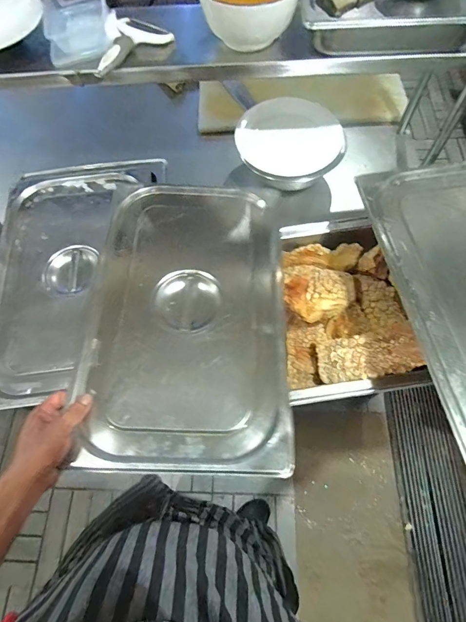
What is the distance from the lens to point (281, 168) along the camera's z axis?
85.8 cm

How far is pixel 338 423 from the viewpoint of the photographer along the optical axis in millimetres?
1422

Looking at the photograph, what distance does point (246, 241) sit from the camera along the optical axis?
679 millimetres

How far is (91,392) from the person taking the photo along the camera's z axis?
52.6 cm

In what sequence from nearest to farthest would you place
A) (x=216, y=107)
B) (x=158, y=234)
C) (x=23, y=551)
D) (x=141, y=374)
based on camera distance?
(x=141, y=374) < (x=158, y=234) < (x=216, y=107) < (x=23, y=551)

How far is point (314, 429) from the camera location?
1439mm

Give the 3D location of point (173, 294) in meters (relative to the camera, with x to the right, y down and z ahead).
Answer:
(-0.103, -0.029, 0.613)

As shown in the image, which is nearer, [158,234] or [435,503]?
[158,234]

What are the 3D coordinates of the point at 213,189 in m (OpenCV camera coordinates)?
(-0.039, -0.247, 0.721)

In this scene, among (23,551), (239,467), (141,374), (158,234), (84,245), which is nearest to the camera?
(239,467)

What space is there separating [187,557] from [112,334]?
1.117ft

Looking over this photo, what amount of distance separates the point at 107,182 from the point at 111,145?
0.468m

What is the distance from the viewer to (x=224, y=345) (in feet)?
1.830

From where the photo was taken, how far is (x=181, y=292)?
616mm

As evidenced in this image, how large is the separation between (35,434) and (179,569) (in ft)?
0.861

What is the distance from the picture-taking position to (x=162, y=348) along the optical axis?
565 mm

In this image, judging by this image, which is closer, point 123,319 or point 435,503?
point 123,319

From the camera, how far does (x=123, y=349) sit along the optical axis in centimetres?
56.2

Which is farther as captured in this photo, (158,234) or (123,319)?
(158,234)

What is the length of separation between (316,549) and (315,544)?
0.015 m

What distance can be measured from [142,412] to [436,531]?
4.303ft

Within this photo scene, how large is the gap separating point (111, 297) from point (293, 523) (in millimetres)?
1157

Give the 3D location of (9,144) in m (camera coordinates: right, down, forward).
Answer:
(-0.731, -0.543, 1.152)
